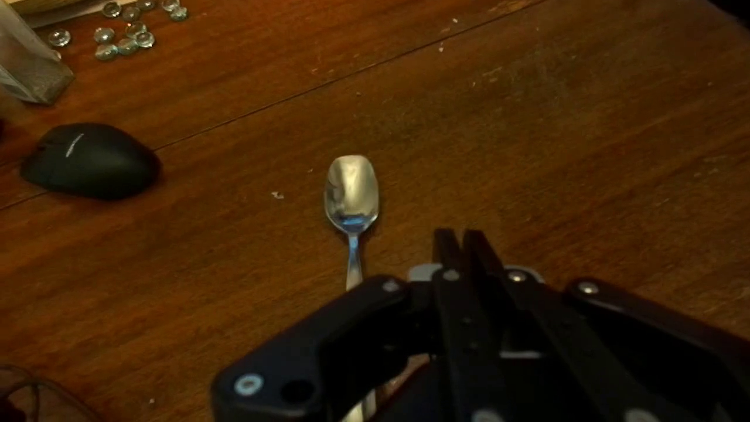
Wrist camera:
The breadth of the black mouse is about 2.3 inches.
The longest side of the black mouse is approximately 3.8 inches.
